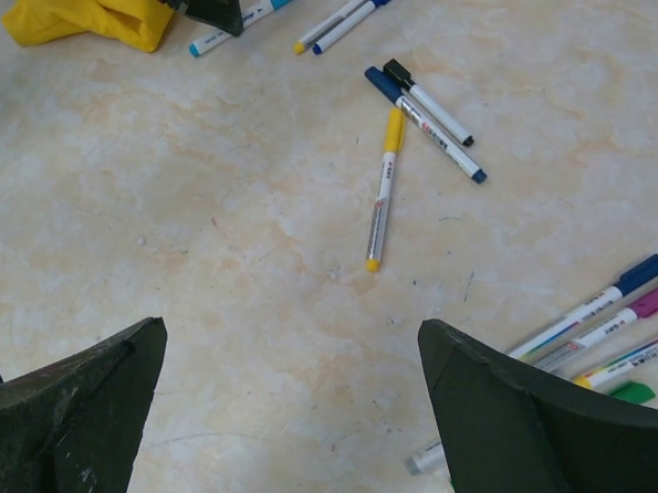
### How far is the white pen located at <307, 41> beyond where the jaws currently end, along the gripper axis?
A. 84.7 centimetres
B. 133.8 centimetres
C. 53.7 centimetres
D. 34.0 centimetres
D

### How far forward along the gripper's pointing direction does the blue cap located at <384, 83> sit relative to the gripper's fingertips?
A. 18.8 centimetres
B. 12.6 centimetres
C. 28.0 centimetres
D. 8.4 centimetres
C

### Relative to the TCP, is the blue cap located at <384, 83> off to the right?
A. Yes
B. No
A

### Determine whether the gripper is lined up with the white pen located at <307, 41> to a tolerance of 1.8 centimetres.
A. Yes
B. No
B

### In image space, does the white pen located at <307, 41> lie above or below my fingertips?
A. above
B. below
A

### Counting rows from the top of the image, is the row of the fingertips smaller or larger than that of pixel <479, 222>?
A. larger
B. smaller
A

